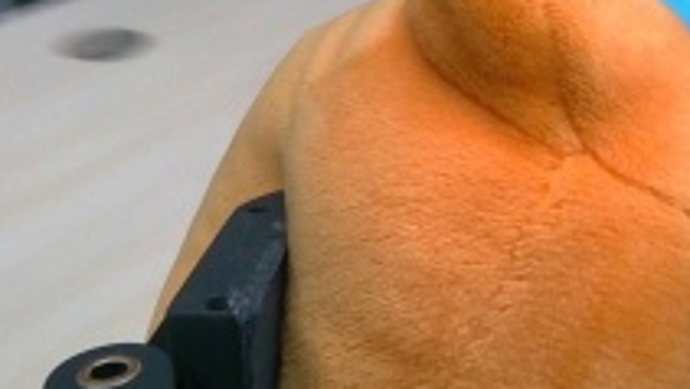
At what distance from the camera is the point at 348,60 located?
8.9cm

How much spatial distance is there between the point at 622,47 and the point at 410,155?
27 mm

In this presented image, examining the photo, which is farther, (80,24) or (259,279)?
(80,24)

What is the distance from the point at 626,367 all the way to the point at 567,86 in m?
0.031

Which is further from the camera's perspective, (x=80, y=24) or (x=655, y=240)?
(x=80, y=24)

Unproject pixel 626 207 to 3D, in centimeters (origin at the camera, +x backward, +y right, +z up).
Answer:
(-7.5, 3.1, -0.1)

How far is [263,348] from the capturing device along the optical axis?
0.076 m

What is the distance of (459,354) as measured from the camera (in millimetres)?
73

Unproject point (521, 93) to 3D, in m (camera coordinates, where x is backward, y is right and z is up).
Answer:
(-0.078, 0.020, 0.011)

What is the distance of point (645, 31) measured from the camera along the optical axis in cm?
8.0

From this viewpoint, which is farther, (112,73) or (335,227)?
(112,73)

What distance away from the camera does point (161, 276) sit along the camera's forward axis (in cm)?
27.9

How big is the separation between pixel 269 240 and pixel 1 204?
0.271 metres

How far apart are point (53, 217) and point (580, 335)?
11.03 inches

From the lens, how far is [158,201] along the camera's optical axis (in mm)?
318

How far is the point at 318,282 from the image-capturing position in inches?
3.17

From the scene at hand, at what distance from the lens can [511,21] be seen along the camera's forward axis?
77mm

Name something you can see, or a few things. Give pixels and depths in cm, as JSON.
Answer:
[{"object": "plush toy", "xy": [498, 276], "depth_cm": 7.4}]
